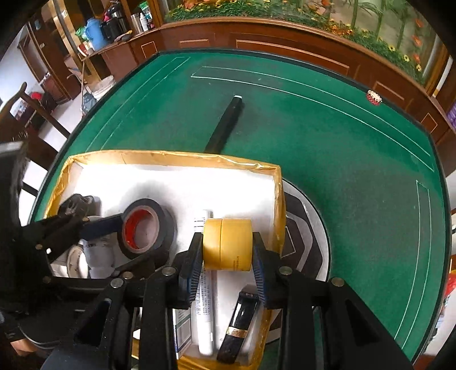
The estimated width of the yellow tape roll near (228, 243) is 3.1 cm.
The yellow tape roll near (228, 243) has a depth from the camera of 10.5 cm.
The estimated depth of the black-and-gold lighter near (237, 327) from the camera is 11.1 cm.
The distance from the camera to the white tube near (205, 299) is 13.0 cm.
